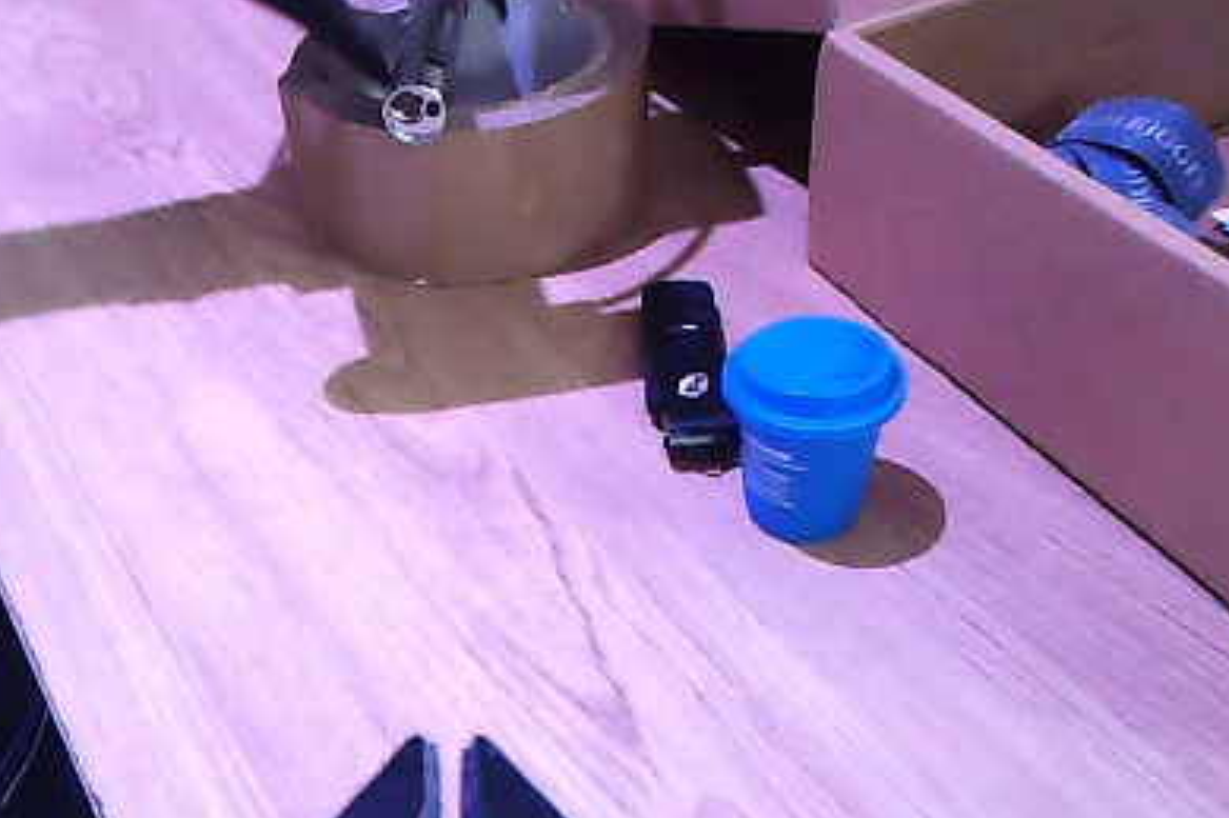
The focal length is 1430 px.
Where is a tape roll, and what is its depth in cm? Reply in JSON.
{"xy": [526, 187], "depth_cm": 39.5}
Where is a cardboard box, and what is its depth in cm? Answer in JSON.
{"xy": [1221, 396], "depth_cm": 27.7}
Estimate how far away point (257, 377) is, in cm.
39.2
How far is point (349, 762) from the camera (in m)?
0.289
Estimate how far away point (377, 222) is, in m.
0.413
